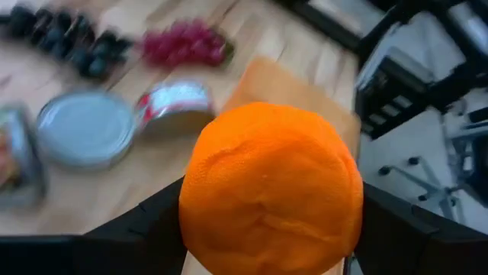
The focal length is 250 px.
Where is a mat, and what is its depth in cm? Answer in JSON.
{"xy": [293, 85], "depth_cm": 36.5}
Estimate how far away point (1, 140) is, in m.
0.168
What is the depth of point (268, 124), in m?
0.080
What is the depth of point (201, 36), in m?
0.358
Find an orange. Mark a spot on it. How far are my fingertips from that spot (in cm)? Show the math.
Where the fingertips would meet: at (268, 183), depth: about 11.0 cm
Orange: at (271, 192), depth: about 7.8 cm
Ahead = object depth - fingertip depth = 7.8 - 11.0 = -3.2 cm
Right of the fingertips: about -0.2 cm
Down from the fingertips: about -0.3 cm
Distance = sqrt(ahead^2 + right^2 + down^2) = sqrt((-3.2)^2 + (-0.2)^2 + (-0.3)^2) = 3.2 cm
